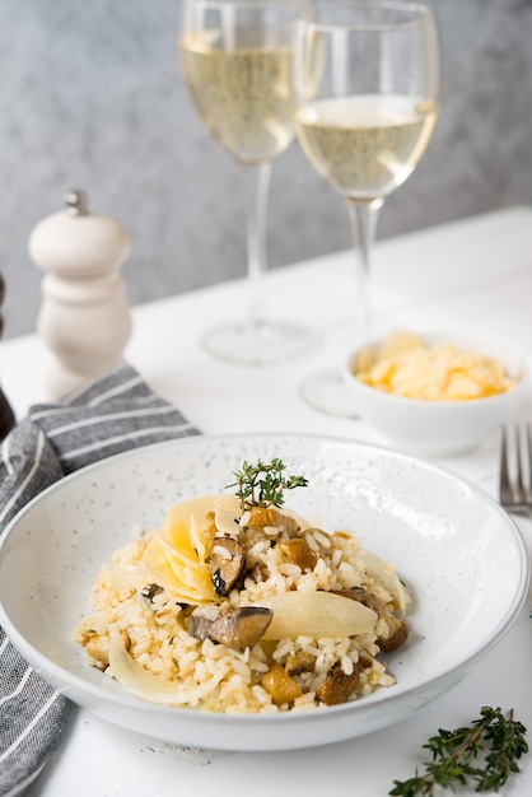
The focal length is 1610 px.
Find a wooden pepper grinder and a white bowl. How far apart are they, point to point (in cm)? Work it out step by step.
Wooden pepper grinder: pixel (80, 293), depth ~ 102.1 cm
White bowl: pixel (439, 414), depth ~ 91.9 cm
Offset in the image plane ~ 22.9 cm
Depth offset = 102.1 - 91.9 = 10.2 cm
Total distance = sqrt(offset in the image plane**2 + depth offset**2) = sqrt(22.9**2 + 10.2**2) = 25.1 cm
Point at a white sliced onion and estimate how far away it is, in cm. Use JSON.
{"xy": [317, 615], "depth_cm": 69.4}
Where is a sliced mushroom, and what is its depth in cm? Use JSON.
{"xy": [385, 615], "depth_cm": 72.5}
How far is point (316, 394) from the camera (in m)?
1.054
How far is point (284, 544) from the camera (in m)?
0.730
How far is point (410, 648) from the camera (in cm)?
73.3
